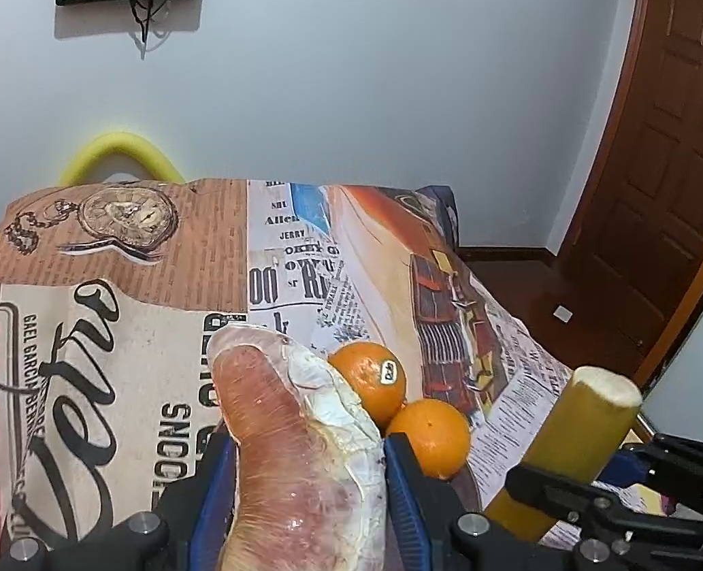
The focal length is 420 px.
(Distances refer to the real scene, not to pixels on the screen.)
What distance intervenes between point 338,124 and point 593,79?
4.676ft

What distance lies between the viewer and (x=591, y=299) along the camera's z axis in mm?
1953

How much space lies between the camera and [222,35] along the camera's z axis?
101.9cm

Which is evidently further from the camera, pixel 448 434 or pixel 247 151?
pixel 247 151

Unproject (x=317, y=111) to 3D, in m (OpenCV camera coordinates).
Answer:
(-0.100, -0.570, 1.284)

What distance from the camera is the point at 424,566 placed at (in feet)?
0.215

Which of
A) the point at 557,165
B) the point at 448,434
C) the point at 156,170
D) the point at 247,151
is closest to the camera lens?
the point at 448,434

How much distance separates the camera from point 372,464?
0.106m

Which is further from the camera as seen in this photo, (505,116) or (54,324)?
(505,116)

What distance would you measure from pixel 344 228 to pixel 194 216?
0.195 metres

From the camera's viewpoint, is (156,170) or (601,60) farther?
(601,60)

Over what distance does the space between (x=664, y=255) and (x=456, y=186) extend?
1.061 metres

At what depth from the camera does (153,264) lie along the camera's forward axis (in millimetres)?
423

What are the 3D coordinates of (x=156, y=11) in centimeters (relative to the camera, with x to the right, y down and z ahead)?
(-50.6, -78.6, 88.9)

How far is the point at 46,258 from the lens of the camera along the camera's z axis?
1.170 ft

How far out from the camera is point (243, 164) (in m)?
1.281

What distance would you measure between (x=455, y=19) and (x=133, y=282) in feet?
4.739

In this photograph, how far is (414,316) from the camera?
1.487 feet

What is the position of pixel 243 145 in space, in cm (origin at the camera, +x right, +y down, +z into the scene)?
(-33.1, -45.1, 124.5)

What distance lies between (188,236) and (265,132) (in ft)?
2.911

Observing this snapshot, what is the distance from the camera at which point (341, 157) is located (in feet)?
4.655

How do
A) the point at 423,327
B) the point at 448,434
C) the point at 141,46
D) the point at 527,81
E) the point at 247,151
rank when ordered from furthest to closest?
the point at 527,81 → the point at 247,151 → the point at 141,46 → the point at 423,327 → the point at 448,434

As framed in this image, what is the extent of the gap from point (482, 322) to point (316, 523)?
0.422m
